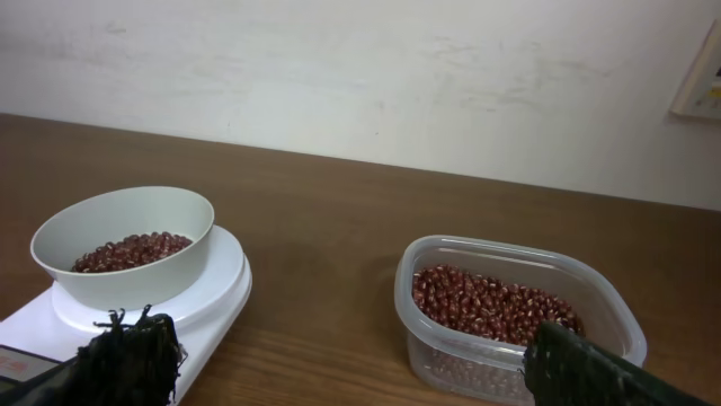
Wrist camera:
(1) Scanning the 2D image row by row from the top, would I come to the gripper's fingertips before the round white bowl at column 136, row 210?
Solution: no
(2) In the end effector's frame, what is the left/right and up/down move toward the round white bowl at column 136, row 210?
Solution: 0.198 metres to the left, 0.070 metres down
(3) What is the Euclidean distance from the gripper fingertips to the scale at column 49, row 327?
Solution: 0.286 metres
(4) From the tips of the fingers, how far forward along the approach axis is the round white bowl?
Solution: 0.219 metres
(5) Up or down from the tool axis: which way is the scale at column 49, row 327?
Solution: down
